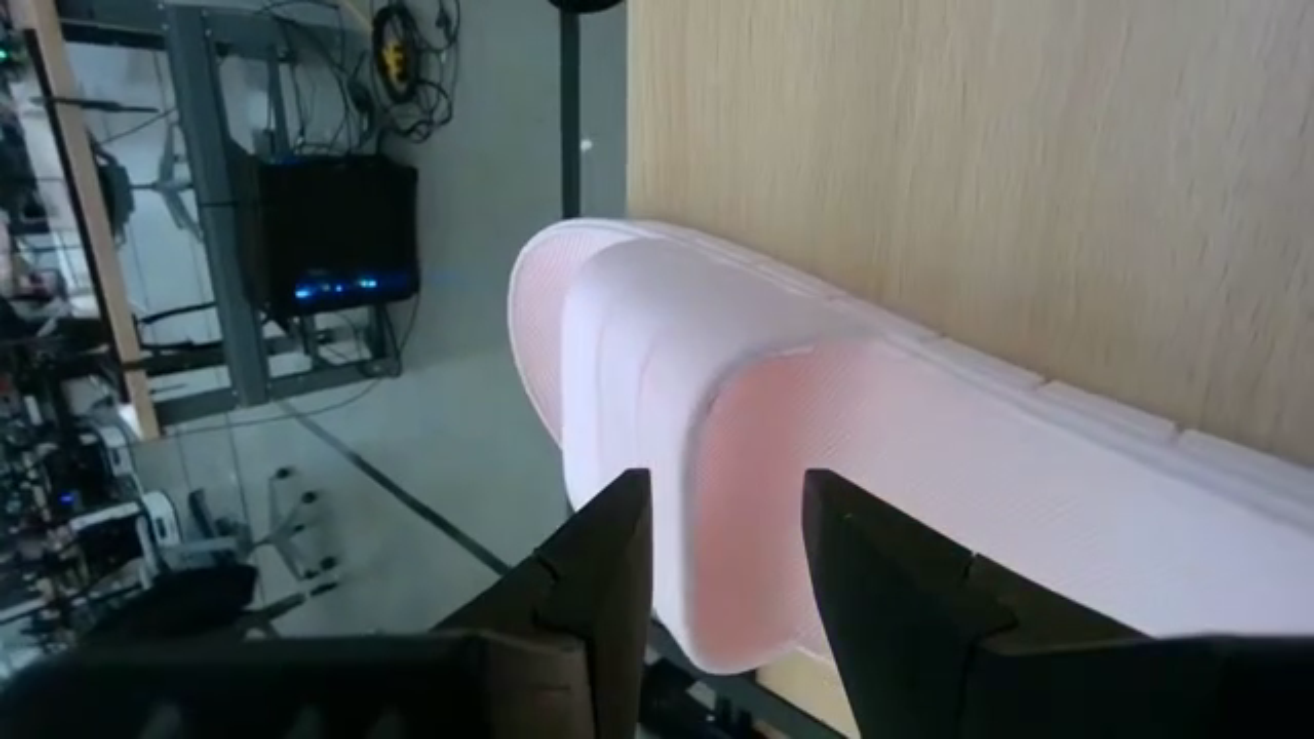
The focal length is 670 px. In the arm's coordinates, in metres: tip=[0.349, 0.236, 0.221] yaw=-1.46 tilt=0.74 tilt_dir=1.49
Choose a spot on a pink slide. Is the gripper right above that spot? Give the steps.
Pink slide: pixel (723, 376)
Spot straight below the gripper: (886, 414)
Offset right in the picture ≈ -0.021 m
Offset up in the picture ≈ 0.012 m
Picture right, in the arm's axes = (cos(yaw), sin(yaw)) = (cos(-1.46), sin(-1.46)) = (0.111, -0.994)
Picture up, in the arm's axes = (-sin(yaw), cos(yaw)) = (0.994, 0.111)
Move = offset right × picture right + offset up × picture up = -0.021 × (0.111, -0.994) + 0.012 × (0.994, 0.111) = (0.010, 0.022) m
Goal = tip + move = (0.349, 0.236) + (0.010, 0.022) = (0.359, 0.258) m
Length of the move = √(0.010² + 0.022²) = 0.024 m
Lined up (within 0.02 m)? 0.024 ≥ 0.02, so no
